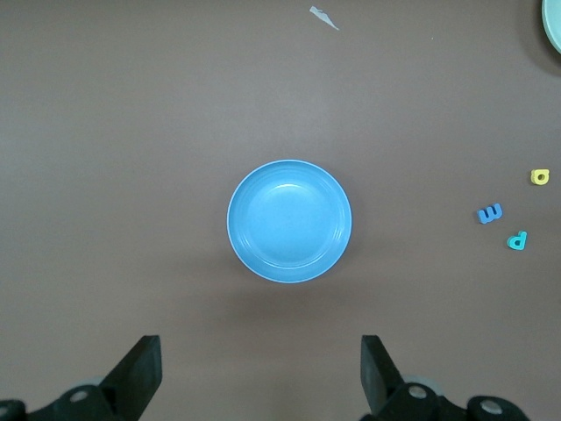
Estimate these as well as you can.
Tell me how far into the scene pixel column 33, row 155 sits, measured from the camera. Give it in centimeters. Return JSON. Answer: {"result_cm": 54.7}
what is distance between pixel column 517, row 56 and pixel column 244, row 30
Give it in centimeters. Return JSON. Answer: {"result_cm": 43.1}
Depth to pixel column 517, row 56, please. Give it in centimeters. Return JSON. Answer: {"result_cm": 52.9}
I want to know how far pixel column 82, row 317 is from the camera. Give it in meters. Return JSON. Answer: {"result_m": 0.580}
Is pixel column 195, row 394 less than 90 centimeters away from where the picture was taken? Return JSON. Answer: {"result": true}
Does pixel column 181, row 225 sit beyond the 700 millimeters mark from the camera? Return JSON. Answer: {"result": false}
